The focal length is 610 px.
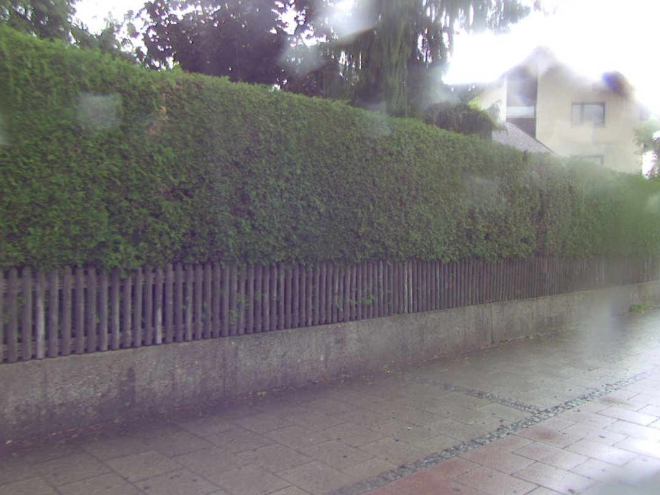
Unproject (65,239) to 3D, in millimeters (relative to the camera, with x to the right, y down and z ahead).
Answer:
(-1743, -46, 3853)

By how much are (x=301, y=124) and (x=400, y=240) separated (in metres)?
1.84

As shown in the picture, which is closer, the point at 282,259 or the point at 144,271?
the point at 144,271

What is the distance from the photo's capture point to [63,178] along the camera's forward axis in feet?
12.5

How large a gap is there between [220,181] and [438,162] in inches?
121

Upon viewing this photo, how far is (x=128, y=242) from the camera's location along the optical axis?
4.24m

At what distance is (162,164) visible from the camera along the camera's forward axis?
4338 mm

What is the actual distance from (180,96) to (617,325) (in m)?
8.39

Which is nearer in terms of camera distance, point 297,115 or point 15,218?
point 15,218

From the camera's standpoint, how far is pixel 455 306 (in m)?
7.44

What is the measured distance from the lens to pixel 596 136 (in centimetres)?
3679

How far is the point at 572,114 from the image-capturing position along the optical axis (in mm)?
36928

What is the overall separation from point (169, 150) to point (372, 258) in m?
2.62

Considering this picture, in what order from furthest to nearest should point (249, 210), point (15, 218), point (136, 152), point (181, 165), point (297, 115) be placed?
1. point (297, 115)
2. point (249, 210)
3. point (181, 165)
4. point (136, 152)
5. point (15, 218)

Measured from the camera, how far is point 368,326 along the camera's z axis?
620cm

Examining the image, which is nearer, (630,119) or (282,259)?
(282,259)

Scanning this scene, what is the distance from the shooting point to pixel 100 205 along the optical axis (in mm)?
4010

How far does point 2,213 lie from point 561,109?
37.4 m

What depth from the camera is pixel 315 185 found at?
5.52 meters

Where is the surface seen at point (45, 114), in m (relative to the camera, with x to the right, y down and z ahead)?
(-1.82, -0.82, 3.71)

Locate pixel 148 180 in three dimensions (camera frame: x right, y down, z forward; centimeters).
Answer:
(-130, -47, 426)

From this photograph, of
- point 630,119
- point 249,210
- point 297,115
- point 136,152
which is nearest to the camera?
point 136,152

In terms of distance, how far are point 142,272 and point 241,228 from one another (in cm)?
94
